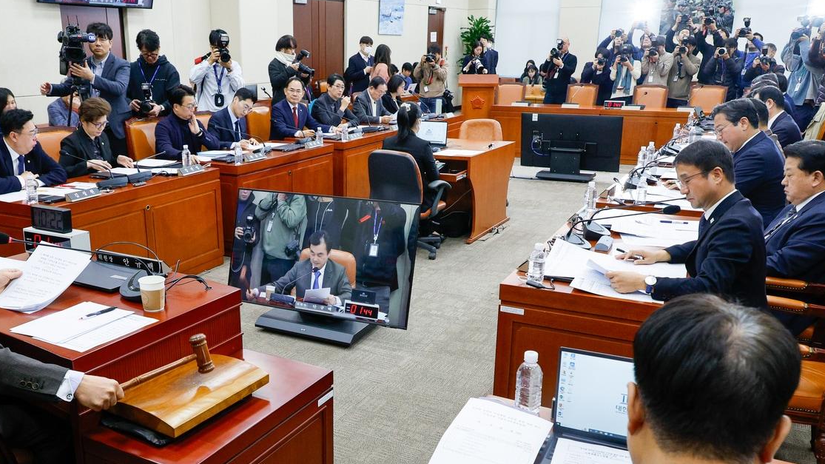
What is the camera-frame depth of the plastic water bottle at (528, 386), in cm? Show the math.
Opposite edges: (531, 350), (527, 411)
Actual size parallel to the image plane ≈ 15.9 cm
Apparent size = √((531 - 527)² + (411 - 350)²) = 61 px
Focal length ≈ 680 px
Distance = focal length × actual size / apparent size = 680 × 15.9 / 61 = 177.2 cm
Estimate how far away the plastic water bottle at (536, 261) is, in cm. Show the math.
Opposite edges: (541, 242), (535, 284)
Actual size parallel to the image plane ≈ 15.9 cm
Apparent size = √((541 - 535)² + (284 - 242)²) = 42 px
Distance = focal length × actual size / apparent size = 680 × 15.9 / 42 = 257.4 cm
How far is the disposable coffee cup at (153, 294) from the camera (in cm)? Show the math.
Opposite edges: (152, 275), (152, 312)
Actual size parallel to the image plane ≈ 11.1 cm
Apparent size = 312 - 275 = 37 px
Distance = focal length × actual size / apparent size = 680 × 11.1 / 37 = 204.0 cm
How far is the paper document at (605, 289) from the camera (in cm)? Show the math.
Opposite edges: (573, 279), (653, 301)
Actual size parallel to the image plane ≈ 30.4 cm
Apparent size = √((653 - 573)² + (301 - 279)²) = 83 px
Distance = focal length × actual size / apparent size = 680 × 30.4 / 83 = 249.1 cm
